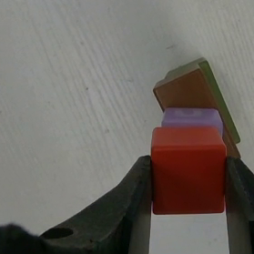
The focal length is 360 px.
1. Say the depth of the orange-red block at pixel (188, 169). Answer in metres. Tell me briefly.
Looks like 0.140 metres.
2. Say the depth of the brown block at pixel (187, 87). Answer in metres. Tell me briefly.
Looks like 0.196 metres.
3. Say the depth of the spot at pixel (250, 125). Answer in metres. Tell me briefly.
Looks like 0.255 metres.
4. Say the depth of the spot at pixel (68, 176). Answer in metres. Tell me briefly.
Looks like 0.287 metres.
5. Say the depth of the lilac-purple block at pixel (190, 117). Answer in metres. Tell me briefly.
Looks like 0.174 metres.
6. Say the depth of the spot at pixel (133, 230). Answer in metres. Tell me briefly.
Looks like 0.079 metres.
